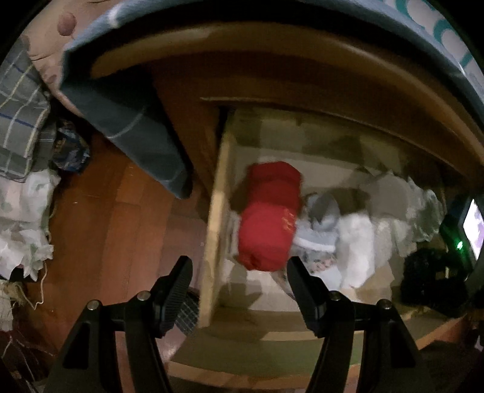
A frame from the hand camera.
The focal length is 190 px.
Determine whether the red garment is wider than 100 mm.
No

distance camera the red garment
Looks like 182 mm.

